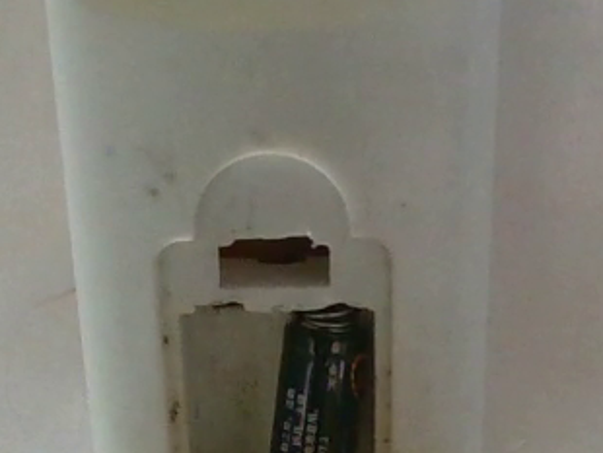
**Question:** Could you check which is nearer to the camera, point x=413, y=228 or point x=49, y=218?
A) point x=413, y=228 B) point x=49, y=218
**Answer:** A

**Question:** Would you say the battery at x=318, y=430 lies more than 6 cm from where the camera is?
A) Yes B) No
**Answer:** A

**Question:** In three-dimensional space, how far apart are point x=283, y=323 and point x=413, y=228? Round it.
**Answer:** 2 cm.

